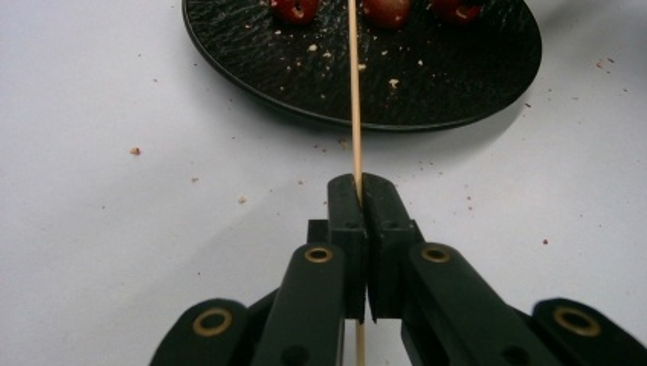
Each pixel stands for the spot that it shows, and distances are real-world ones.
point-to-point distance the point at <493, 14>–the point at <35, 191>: 26 centimeters
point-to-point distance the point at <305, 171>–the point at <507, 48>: 14 centimeters
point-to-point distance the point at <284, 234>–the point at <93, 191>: 8 centimeters
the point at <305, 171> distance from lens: 15 centimeters
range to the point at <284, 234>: 14 centimeters
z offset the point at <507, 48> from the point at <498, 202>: 4 centimeters
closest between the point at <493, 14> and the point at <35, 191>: the point at <35, 191>
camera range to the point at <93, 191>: 14 centimeters
